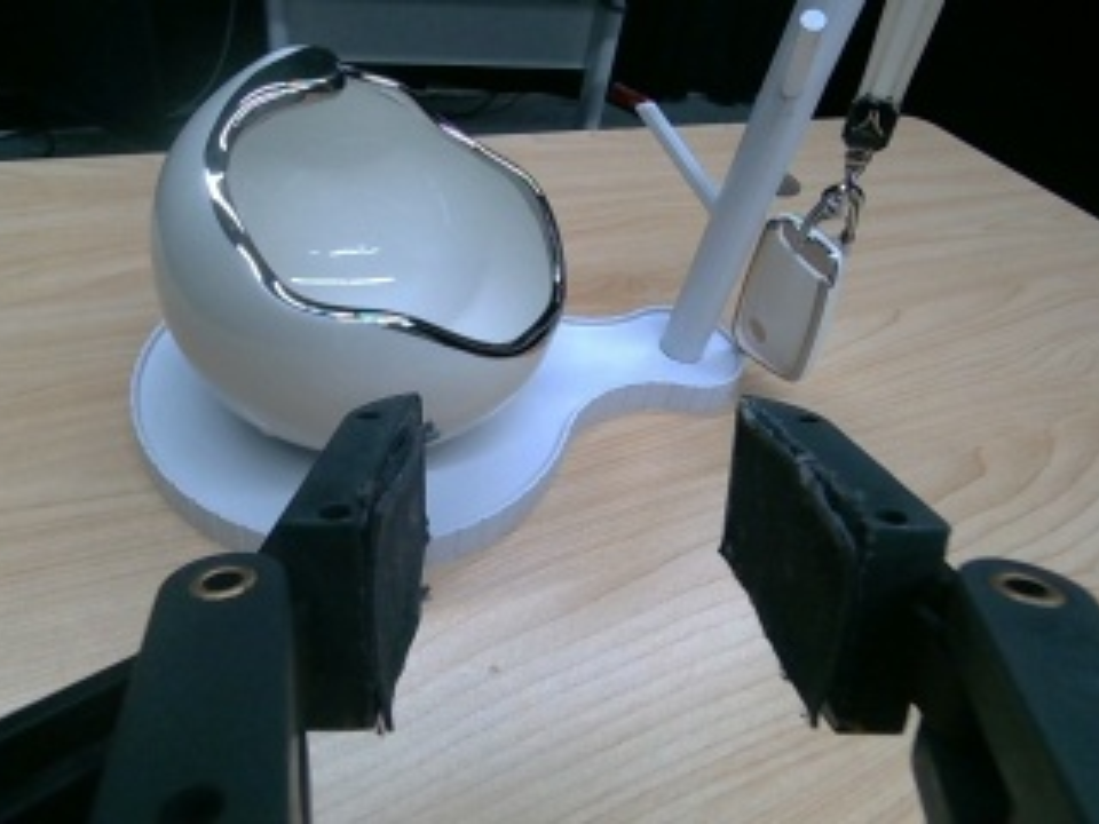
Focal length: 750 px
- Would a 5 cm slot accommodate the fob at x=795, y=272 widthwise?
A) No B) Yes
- B
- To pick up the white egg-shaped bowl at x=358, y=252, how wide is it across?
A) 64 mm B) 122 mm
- B
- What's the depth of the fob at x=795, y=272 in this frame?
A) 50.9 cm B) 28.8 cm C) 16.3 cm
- B
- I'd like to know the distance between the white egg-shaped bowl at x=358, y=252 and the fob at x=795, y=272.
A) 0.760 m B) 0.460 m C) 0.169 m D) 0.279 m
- C
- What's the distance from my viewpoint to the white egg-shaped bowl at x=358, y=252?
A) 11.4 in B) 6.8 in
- A
